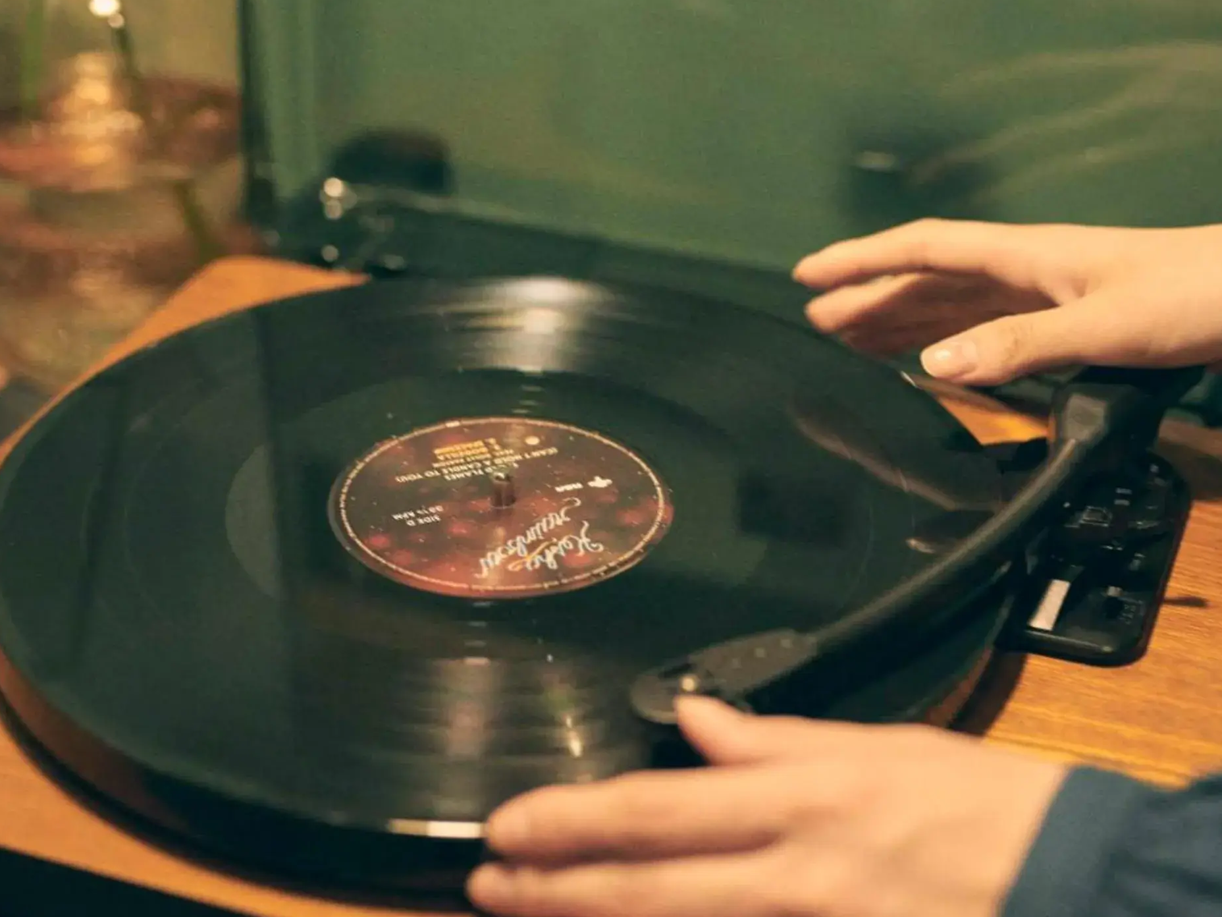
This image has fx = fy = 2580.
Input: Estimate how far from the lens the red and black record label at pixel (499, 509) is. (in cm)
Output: 75.5 cm
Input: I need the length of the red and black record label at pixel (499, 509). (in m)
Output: 0.100 m
